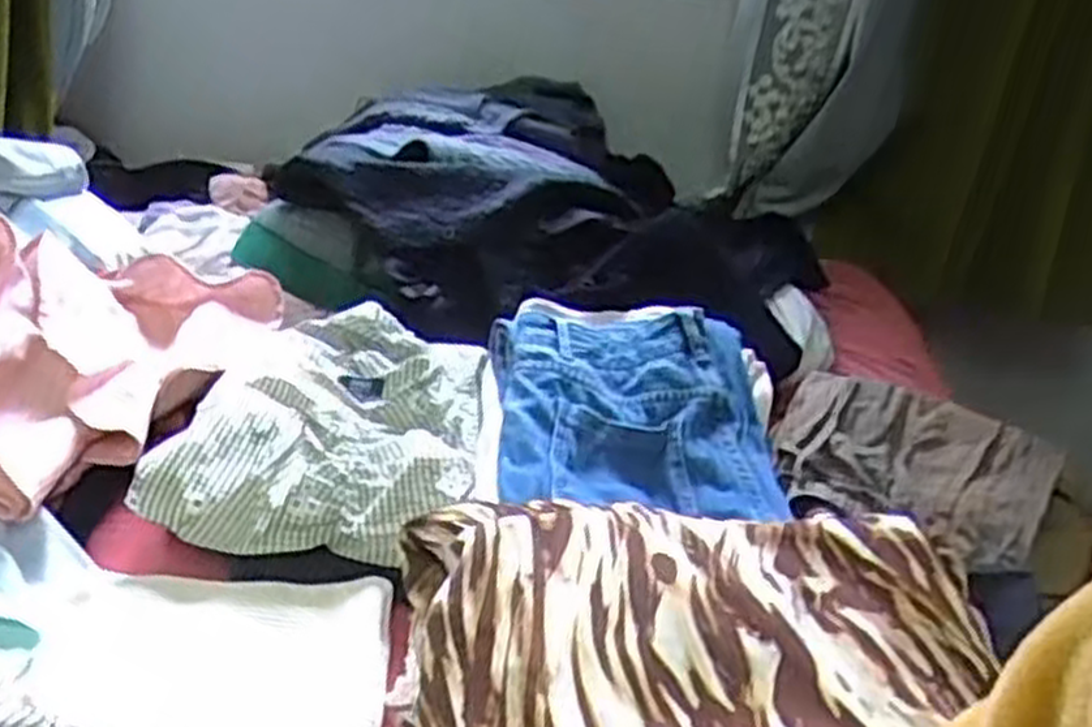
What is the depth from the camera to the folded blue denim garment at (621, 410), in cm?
92.1
